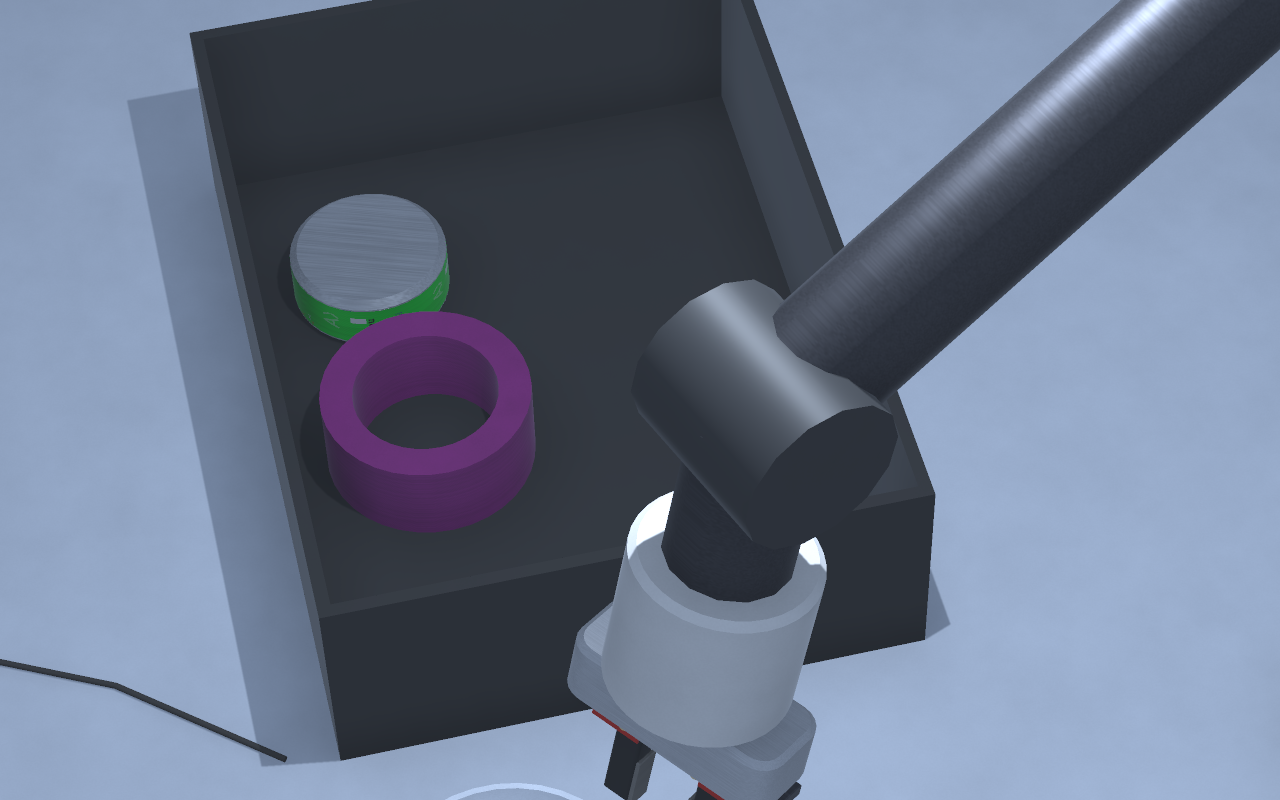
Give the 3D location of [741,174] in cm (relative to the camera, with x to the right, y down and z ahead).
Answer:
(5.7, -12.7, 199.3)

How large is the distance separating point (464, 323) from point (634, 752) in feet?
1.767

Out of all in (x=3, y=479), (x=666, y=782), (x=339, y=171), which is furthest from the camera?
(x=339, y=171)

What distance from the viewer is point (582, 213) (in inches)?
77.84

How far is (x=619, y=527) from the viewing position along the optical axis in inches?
72.32

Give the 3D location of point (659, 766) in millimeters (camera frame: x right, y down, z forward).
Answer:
(10, 181, 1746)

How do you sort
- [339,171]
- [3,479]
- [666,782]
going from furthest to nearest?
[339,171] → [3,479] → [666,782]

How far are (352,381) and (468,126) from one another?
0.224 meters

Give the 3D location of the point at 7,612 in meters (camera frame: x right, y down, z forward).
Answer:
(-0.324, 0.109, 1.814)

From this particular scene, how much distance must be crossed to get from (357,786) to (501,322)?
303 mm

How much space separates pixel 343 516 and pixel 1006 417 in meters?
0.355

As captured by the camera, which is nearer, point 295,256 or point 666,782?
point 666,782

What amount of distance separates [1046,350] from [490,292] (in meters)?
0.304

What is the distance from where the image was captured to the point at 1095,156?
1.209 m

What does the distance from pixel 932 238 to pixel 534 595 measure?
521 millimetres

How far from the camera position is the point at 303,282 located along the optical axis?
1.905 m

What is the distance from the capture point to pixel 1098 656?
1783 mm

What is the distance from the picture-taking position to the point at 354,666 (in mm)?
1695

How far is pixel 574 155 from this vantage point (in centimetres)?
200.5

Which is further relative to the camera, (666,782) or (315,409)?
(315,409)

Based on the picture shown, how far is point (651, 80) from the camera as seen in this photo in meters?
2.009

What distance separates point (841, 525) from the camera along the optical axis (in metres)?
1.700
